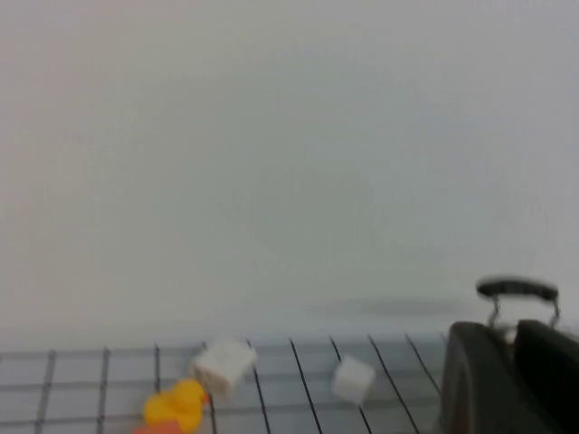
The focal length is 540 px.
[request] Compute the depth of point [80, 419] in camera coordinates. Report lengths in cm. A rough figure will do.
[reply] 50
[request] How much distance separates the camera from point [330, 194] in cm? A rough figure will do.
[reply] 56
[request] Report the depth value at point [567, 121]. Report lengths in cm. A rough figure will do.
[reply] 58
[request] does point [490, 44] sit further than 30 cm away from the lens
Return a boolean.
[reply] True
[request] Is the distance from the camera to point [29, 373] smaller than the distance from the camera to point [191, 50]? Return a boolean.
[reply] False
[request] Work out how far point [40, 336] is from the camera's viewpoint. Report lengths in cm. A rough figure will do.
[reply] 57
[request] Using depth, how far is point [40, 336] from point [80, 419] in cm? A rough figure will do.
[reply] 11
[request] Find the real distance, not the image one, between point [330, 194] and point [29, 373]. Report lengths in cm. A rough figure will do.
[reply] 35
